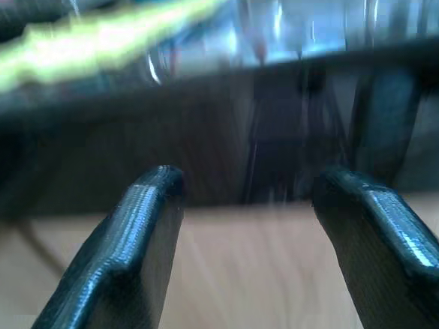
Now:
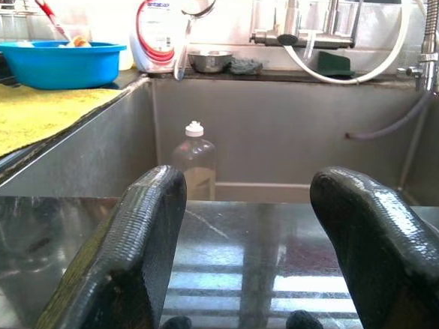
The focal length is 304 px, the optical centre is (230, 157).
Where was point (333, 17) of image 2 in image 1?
out of view
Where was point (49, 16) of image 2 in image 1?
out of view
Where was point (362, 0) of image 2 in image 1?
out of view
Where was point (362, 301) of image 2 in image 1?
on the gripper
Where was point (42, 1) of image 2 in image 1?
out of view
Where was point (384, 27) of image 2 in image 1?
out of view
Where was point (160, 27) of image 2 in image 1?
out of view
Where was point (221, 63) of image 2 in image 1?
out of view
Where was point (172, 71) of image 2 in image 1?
out of view
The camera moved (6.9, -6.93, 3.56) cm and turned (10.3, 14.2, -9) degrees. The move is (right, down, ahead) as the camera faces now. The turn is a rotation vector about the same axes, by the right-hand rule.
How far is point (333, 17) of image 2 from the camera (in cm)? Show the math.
In image 1: out of view, so can't triangulate
Estimated depth: about 51.9 cm
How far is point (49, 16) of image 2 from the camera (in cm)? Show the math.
In image 1: out of view, so can't triangulate
Estimated depth: about 51.2 cm
